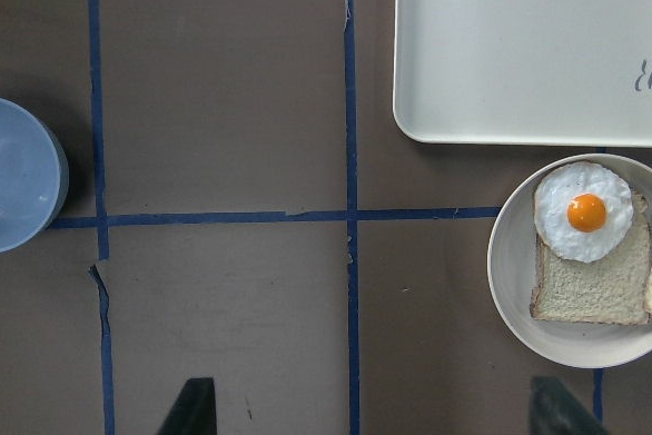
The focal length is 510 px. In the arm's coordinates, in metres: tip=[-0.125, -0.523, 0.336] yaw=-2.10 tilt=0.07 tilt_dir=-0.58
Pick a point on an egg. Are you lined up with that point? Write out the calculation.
Egg: at (583, 200)
Going straight down, the gripper lands at: (340, 250)
Gap right in the image ≈ 0.219 m
Gap up in the image ≈ 0.047 m
Image right, in the arm's axes = (cos(yaw), sin(yaw)) = (cos(-2.10), sin(-2.10)) = (-0.505, -0.863)
Image up, in the arm's axes = (-sin(yaw), cos(yaw)) = (0.863, -0.505)
Move = gap right · image right + gap up · image up = 0.219 · (-0.505, -0.863) + 0.047 · (0.863, -0.505) = (-0.070, -0.213) m
Target = tip + move = (-0.125, -0.523) + (-0.070, -0.213) = (-0.195, -0.736) m
Length of the move = √((-0.070)² + (-0.213)²) = 0.224 m
Lined up (within 0.02 m)? 0.224 ≥ 0.02, so no
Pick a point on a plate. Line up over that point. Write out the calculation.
Plate: at (583, 345)
Going straight down, the gripper lands at: (340, 250)
Gap right in the image ≈ 0.233 m
Gap up in the image ≈ -0.093 m
Image right, in the arm's axes = (cos(yaw), sin(yaw)) = (cos(-2.10), sin(-2.10)) = (-0.505, -0.863)
Image up, in the arm's axes = (-sin(yaw), cos(yaw)) = (0.863, -0.505)
Move = gap right · image right + gap up · image up = 0.233 · (-0.505, -0.863) + (-0.093) · (0.863, -0.505) = (-0.198, -0.154) m
Target = tip + move = (-0.125, -0.523) + (-0.198, -0.154) = (-0.323, -0.677) m
Length of the move = √((-0.198)² + (-0.154)²) = 0.251 m
Lined up before the move (within 0.02 m)? 0.251 ≥ 0.02, so no
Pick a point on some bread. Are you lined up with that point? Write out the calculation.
Bread: at (603, 289)
Going straight down, the gripper lands at: (340, 250)
Gap right in the image ≈ 0.246 m
Gap up in the image ≈ -0.037 m
Image right, in the arm's axes = (cos(yaw), sin(yaw)) = (cos(-2.10), sin(-2.10)) = (-0.505, -0.863)
Image up, in the arm's axes = (-sin(yaw), cos(yaw)) = (0.863, -0.505)
Move = gap right · image right + gap up · image up = 0.246 · (-0.505, -0.863) + (-0.037) · (0.863, -0.505) = (-0.156, -0.194) m
Target = tip + move = (-0.125, -0.523) + (-0.156, -0.194) = (-0.281, -0.717) m
Length of the move = √((-0.156)² + (-0.194)²) = 0.249 m
Lined up (within 0.02 m)? 0.249 ≥ 0.02, so no
